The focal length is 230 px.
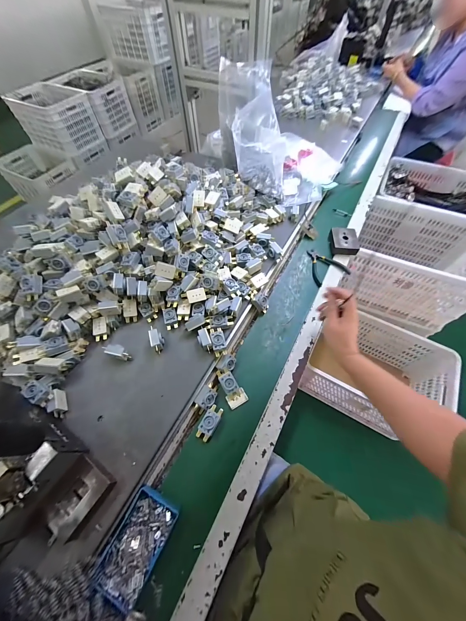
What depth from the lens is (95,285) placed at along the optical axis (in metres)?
0.47

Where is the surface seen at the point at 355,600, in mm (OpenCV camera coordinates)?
(105, 248, 197)

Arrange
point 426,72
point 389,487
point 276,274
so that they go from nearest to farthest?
point 276,274
point 389,487
point 426,72

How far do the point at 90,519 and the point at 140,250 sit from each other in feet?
1.56

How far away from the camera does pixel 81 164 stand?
1768mm

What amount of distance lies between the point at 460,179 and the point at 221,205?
1.16 metres

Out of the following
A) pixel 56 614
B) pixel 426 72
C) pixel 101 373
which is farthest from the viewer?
pixel 426 72

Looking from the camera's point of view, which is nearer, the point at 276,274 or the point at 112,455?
the point at 112,455

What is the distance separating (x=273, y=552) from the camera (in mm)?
322

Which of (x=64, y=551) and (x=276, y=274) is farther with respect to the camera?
(x=276, y=274)

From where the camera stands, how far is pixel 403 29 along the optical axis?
1580 millimetres

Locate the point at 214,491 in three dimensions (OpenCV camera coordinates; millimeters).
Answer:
(-30, 294, 375)

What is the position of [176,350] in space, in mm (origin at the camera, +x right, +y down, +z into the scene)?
(-114, 82, 470)

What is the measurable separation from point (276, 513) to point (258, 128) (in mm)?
841

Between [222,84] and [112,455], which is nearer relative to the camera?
[112,455]

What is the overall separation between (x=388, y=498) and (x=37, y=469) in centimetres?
114.7

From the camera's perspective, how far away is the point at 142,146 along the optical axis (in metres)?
2.07

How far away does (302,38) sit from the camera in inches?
56.49

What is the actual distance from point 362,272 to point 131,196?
2.691 feet

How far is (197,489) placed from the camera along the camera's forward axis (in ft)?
1.24

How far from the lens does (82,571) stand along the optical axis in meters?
0.30

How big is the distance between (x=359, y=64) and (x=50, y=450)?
190.8cm

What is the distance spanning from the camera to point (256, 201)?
67.3 centimetres
